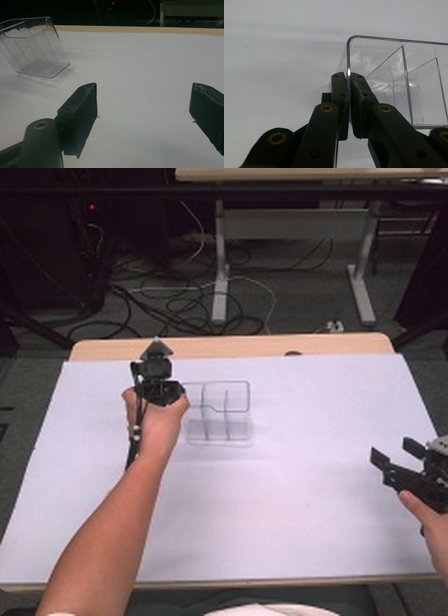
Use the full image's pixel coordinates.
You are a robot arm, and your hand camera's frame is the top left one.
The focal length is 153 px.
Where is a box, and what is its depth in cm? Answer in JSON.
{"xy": [34, 49], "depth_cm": 27.3}
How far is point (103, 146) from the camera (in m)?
0.198
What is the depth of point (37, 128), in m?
0.062
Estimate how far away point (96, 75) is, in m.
0.314
